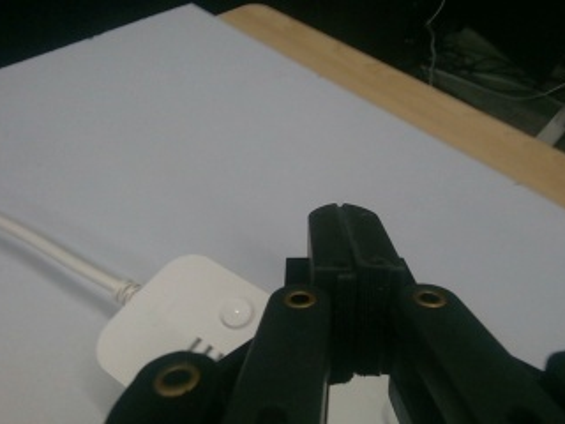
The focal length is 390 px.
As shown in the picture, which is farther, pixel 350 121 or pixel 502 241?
pixel 350 121

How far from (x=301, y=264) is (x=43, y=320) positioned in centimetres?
18.4

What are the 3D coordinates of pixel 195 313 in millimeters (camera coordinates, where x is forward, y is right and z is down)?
(185, -41, 48)

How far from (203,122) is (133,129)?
0.056 m

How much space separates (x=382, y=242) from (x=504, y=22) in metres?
2.085

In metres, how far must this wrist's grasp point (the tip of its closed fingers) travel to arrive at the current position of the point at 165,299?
0.110

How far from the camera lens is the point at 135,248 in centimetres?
24.1

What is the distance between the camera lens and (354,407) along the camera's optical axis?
6.32 inches

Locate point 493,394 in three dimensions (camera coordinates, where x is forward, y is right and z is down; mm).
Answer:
(48, 27, 24)

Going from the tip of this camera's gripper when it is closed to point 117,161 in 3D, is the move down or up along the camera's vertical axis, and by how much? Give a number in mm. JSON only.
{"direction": "up", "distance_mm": 44}

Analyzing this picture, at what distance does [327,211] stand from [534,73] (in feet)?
6.496

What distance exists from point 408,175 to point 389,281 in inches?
9.33

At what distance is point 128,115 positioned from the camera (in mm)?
323

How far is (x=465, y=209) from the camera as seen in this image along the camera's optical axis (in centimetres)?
27.7

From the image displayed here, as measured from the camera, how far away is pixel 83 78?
0.353m

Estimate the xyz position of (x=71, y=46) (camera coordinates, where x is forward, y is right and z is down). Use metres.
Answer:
(0.388, -0.210, -0.165)

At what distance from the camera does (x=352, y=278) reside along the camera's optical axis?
0.075 m

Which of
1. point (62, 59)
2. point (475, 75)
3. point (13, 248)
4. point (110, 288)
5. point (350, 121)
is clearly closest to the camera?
point (110, 288)

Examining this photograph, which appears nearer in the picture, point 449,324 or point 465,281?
point 449,324

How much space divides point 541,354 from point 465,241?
80 millimetres

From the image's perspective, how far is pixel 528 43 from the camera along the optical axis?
5.316 feet

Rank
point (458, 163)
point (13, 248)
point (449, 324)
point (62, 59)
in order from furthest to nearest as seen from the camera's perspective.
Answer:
point (62, 59), point (458, 163), point (13, 248), point (449, 324)

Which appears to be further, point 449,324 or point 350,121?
point 350,121

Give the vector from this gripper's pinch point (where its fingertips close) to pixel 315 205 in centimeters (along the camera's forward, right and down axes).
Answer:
(15.9, 1.0, -1.1)

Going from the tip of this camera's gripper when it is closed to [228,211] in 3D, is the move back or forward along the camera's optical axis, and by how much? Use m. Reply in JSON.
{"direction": "forward", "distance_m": 0.152}

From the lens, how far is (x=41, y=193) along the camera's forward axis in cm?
26.5

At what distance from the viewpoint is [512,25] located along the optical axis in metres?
1.664
